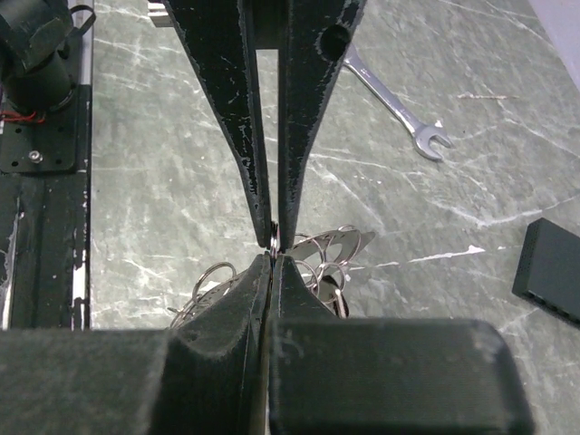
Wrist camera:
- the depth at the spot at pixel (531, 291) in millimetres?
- Roughly 427 mm
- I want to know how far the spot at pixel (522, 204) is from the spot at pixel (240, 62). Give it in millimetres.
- Roughly 508 mm
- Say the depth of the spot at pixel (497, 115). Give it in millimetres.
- Roughly 556 mm
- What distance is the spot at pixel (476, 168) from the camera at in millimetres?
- Roughly 511 mm
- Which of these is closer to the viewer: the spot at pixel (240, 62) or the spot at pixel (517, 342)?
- The spot at pixel (240, 62)
